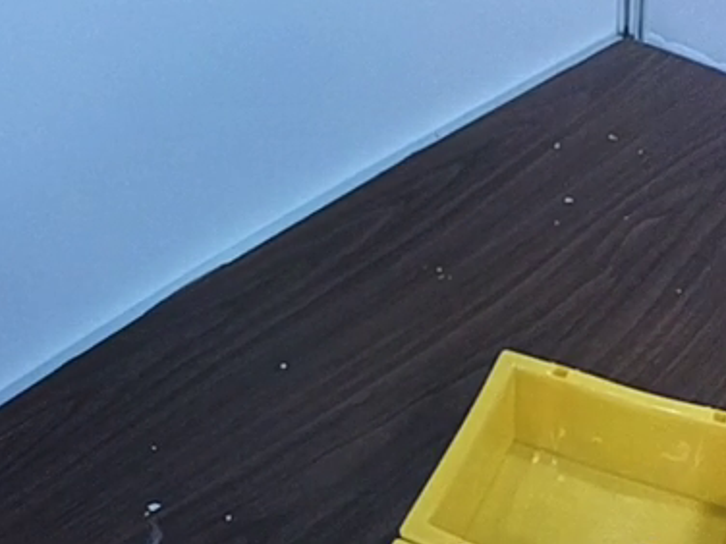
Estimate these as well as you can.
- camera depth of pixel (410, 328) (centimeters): 47.5
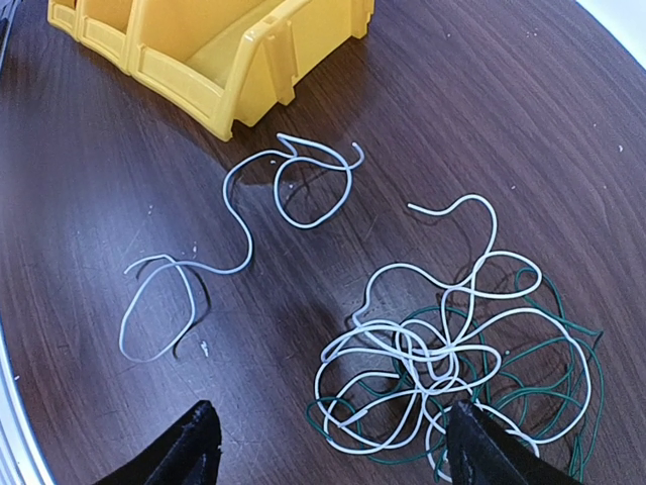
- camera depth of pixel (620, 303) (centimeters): 18.1
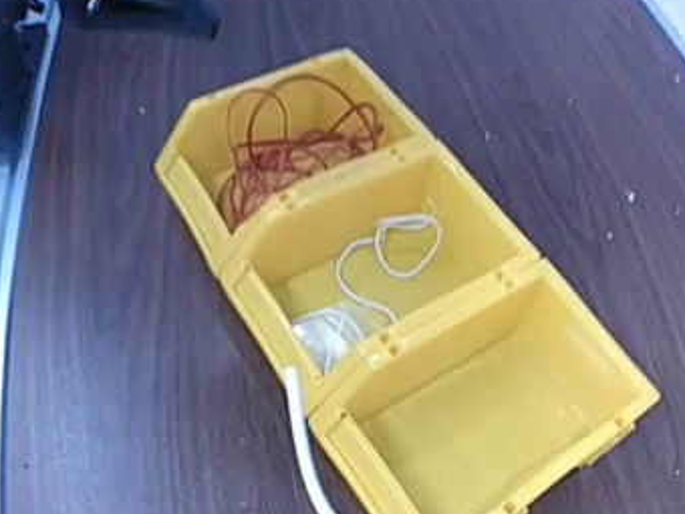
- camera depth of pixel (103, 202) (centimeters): 54.1
